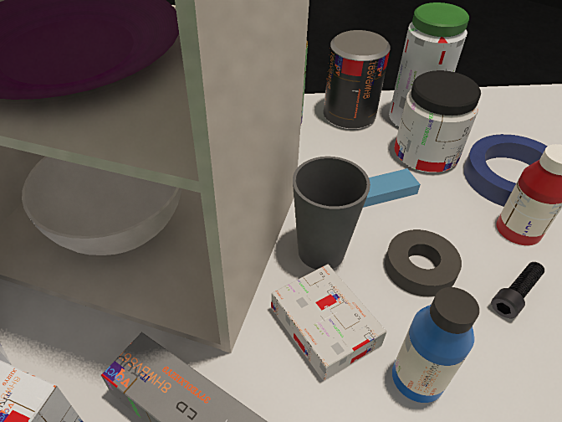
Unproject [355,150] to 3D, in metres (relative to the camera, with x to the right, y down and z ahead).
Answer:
(0.098, -0.079, 0.637)

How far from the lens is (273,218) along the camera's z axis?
0.480 meters

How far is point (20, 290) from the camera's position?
47.2 cm

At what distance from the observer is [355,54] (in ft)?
1.933

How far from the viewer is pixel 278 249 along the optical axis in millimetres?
519

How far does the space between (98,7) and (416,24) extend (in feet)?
1.174

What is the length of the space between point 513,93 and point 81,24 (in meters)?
0.610

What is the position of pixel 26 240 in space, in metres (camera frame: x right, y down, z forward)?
(-0.277, 0.033, 0.505)

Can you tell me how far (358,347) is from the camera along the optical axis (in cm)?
41.3

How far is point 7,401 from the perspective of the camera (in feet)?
0.769

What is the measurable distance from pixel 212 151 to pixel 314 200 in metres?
0.242

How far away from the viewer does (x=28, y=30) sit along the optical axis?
0.405m

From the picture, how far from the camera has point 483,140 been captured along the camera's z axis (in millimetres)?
618

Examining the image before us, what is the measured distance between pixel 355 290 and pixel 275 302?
0.289ft

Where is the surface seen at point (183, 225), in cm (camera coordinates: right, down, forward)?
(-10.8, 1.6, 52.6)

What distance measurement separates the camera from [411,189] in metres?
0.573

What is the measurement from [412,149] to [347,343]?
27.6cm
